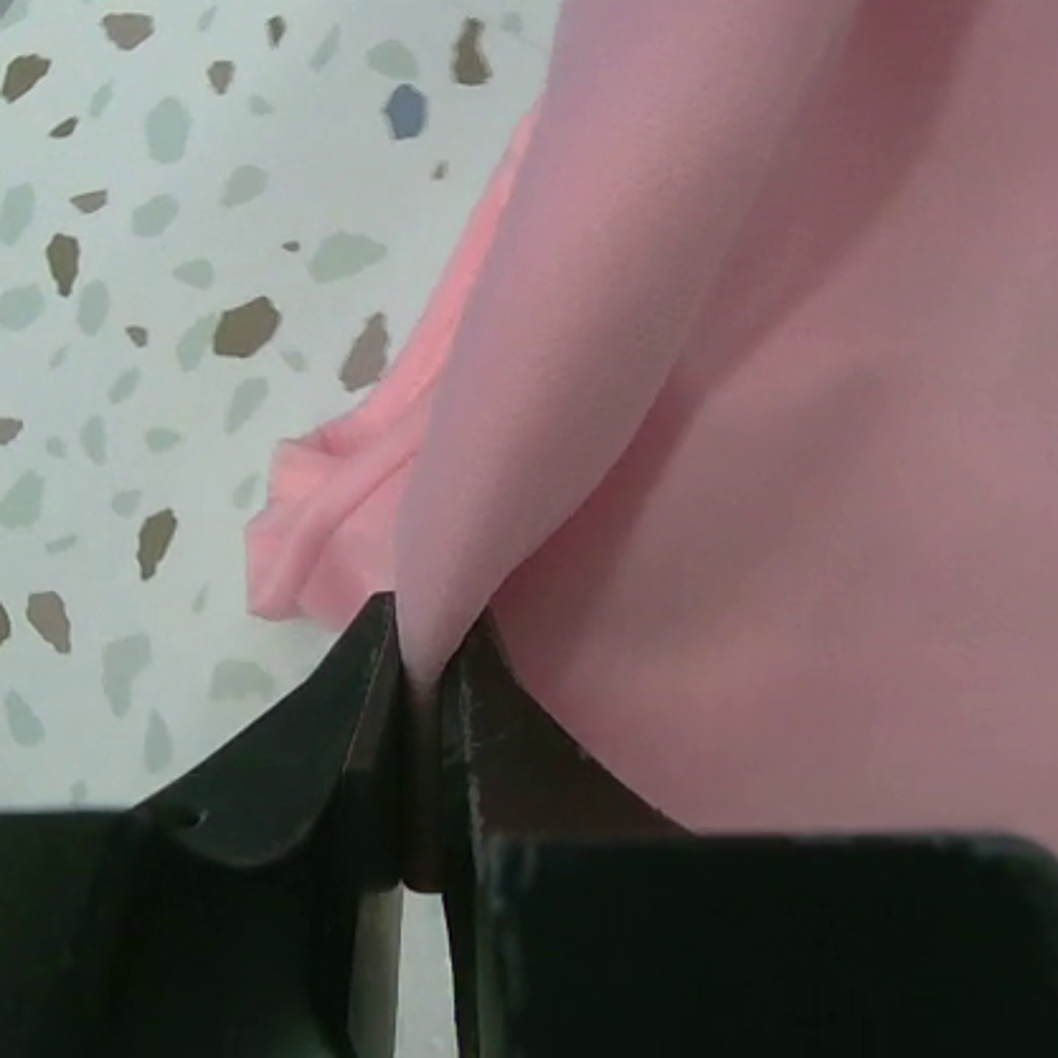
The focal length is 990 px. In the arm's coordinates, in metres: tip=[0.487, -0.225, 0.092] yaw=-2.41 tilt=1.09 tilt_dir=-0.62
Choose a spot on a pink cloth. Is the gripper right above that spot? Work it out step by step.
Pink cloth: pixel (889, 594)
Going straight down, the gripper lands at: (579, 632)
Error right in the picture ≈ 0.064 m
Error up in the picture ≈ 0.006 m
Picture right, in the arm's axes = (cos(yaw), sin(yaw)) = (cos(-2.41), sin(-2.41)) = (-0.744, -0.668)
Picture up, in the arm's axes = (-sin(yaw), cos(yaw)) = (0.668, -0.744)
Move = error right * picture right + error up * picture up = 0.064 * (-0.744, -0.668) + 0.006 * (0.668, -0.744) = (-0.044, -0.047) m
New position = tip + move = (0.487, -0.225) + (-0.044, -0.047) = (0.443, -0.272) m
Length of the move = sqrt((-0.044)^2 + (-0.047)^2) = 0.064 m
Lined up (within 0.02 m)? 0.064 >= 0.02, so no
